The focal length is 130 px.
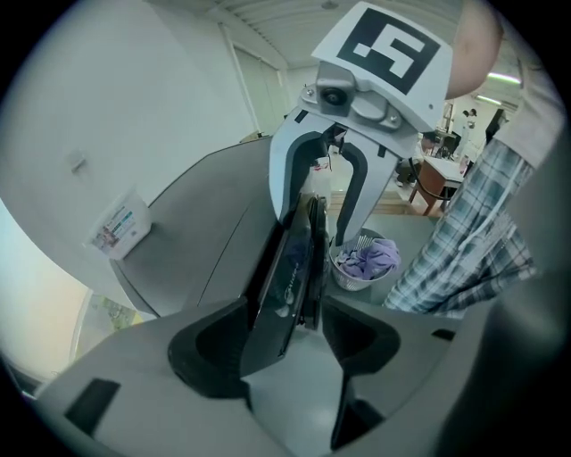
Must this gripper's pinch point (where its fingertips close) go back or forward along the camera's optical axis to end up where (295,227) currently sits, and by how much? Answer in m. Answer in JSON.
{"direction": "forward", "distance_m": 0.056}

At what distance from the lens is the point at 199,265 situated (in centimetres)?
13.6

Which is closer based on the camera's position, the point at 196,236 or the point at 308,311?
the point at 196,236

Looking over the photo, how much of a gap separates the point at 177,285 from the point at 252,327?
0.105 metres

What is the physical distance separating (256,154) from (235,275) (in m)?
0.330

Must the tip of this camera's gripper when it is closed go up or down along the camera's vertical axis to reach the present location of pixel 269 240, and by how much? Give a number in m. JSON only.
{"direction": "up", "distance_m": 0.043}

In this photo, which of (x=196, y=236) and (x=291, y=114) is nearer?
(x=291, y=114)

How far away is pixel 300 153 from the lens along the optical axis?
0.119 metres

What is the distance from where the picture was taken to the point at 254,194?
201 mm

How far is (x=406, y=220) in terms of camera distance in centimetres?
110.8

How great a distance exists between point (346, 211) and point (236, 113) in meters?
1.896

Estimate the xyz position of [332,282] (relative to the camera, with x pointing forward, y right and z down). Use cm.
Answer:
(88.9, 34.2, 36.9)

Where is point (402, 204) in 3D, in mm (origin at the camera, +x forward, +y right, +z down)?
(1174, 1295, -282)

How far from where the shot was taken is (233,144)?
128.0 centimetres

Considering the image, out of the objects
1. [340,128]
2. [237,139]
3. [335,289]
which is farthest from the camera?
[237,139]

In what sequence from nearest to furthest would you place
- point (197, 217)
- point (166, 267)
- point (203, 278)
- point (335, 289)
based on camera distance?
point (203, 278) < point (166, 267) < point (197, 217) < point (335, 289)

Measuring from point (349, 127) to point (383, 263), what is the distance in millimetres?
769

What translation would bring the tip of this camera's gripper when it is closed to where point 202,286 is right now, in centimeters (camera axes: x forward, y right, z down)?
(0.8, -9.0, 0.3)

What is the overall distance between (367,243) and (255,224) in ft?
2.781

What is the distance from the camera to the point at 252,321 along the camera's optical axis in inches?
3.54

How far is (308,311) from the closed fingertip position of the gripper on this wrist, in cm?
27.9

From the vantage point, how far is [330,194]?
1.365 meters

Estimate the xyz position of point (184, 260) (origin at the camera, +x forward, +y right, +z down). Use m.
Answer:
(0.146, -0.127, 0.038)

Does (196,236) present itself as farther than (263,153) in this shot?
No

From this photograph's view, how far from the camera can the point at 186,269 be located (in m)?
0.136

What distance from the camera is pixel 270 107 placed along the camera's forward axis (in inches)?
94.74

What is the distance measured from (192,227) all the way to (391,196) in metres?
1.865
